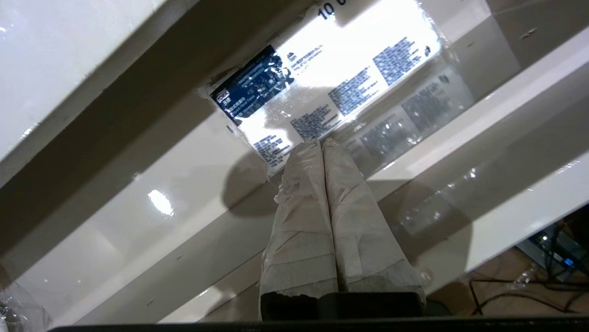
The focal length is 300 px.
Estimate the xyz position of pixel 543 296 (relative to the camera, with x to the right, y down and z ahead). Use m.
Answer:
(0.683, 0.358, 0.818)

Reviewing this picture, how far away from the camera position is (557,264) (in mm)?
742

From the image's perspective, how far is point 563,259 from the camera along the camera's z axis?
2.412 feet

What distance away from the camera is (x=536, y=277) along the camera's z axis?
2.638ft

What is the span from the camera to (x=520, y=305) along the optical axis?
82.7cm

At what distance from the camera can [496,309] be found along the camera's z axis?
2.743 feet

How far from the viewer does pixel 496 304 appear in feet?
2.723

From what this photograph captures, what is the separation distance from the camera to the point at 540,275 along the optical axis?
80.2 cm

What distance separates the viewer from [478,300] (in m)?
0.830

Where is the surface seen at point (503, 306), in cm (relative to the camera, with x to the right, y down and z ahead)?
(58.3, 39.1, 83.0)

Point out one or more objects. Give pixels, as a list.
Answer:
- tissue pack (321, 87)
